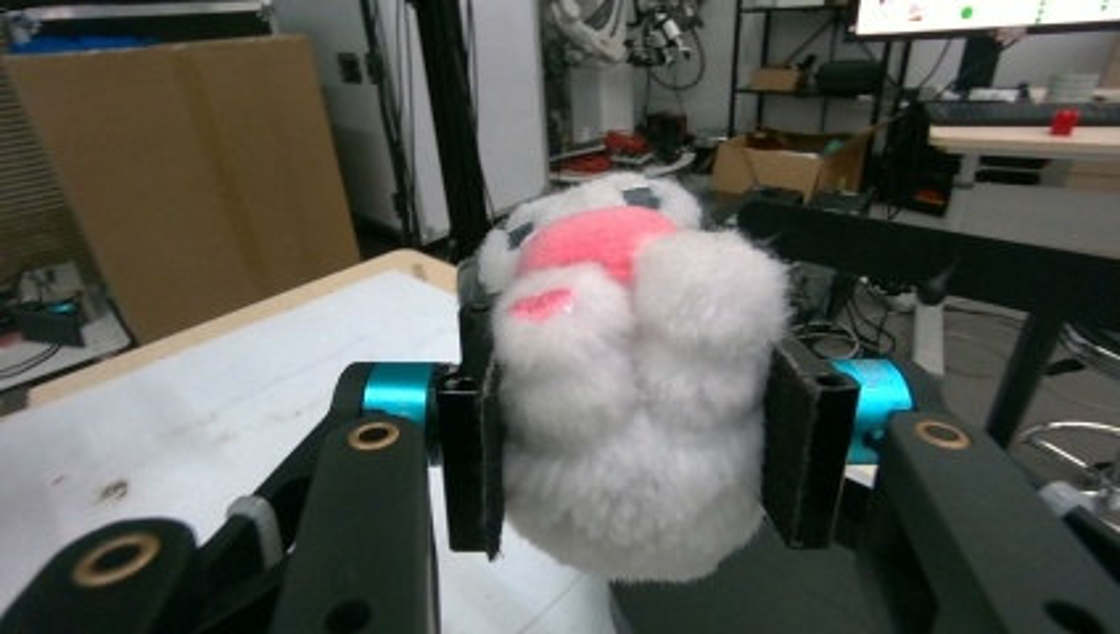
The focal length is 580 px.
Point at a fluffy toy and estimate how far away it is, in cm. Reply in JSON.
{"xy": [635, 384], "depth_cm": 8.2}
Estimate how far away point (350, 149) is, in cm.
234.9
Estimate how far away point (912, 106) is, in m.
2.310
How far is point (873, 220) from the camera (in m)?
0.233
